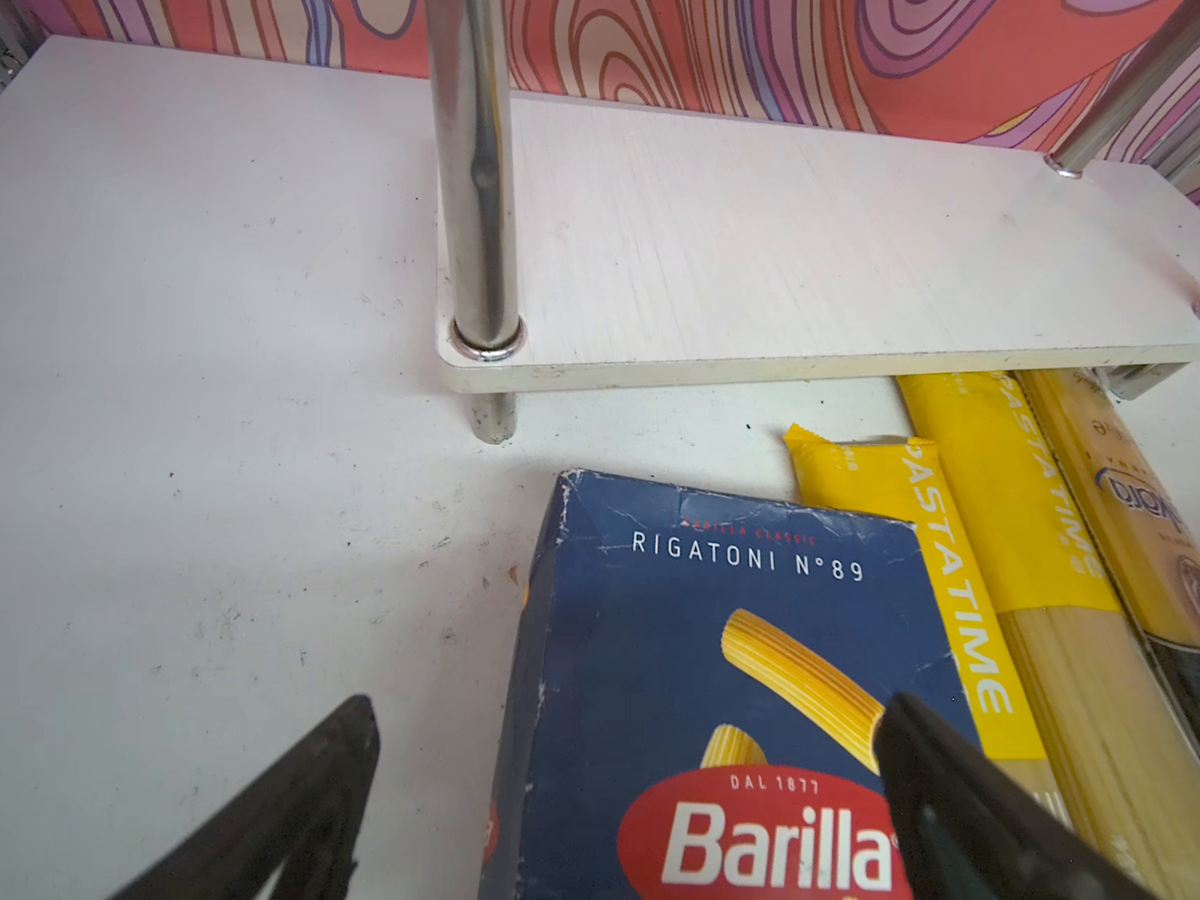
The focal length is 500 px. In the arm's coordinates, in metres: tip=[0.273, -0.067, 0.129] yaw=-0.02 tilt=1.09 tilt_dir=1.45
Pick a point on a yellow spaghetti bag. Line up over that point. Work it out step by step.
Yellow spaghetti bag: pixel (1142, 804)
Going straight down, the gripper lands at: (583, 760)
Error right in the picture: about 0.227 m
Error up in the picture: about -0.009 m
Picture right, in the arm's axes = (cos(yaw), sin(yaw)) = (cos(-0.02), sin(-0.02)) = (1.000, -0.020)
Picture up, in the arm's axes = (-sin(yaw), cos(yaw)) = (0.020, 1.000)
Move = error right * picture right + error up * picture up = 0.227 * (1.000, -0.020) + (-0.009) * (0.020, 1.000) = (0.227, -0.014) m
Target = tip + move = (0.273, -0.067) + (0.227, -0.014) = (0.500, -0.081) m
Length of the move = sqrt(0.227^2 + (-0.014)^2) = 0.227 m
Lined up before moving (within 0.02 m)? 0.227 >= 0.02, so no
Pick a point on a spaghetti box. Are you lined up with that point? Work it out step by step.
Spaghetti box: pixel (727, 626)
Going straight down, the gripper lands at: (583, 760)
Error right in the picture: about 0.046 m
Error up in the picture: about 0.036 m
Picture right, in the arm's axes = (cos(yaw), sin(yaw)) = (cos(-0.02), sin(-0.02)) = (1.000, -0.020)
Picture up, in the arm's axes = (-sin(yaw), cos(yaw)) = (0.020, 1.000)
Move = error right * picture right + error up * picture up = 0.046 * (1.000, -0.020) + 0.036 * (0.020, 1.000) = (0.047, 0.035) m
Target = tip + move = (0.273, -0.067) + (0.047, 0.035) = (0.320, -0.032) m
Length of the move = sqrt(0.047^2 + 0.035^2) = 0.059 m
Lined up (within 0.02 m)? 0.059 >= 0.02, so no
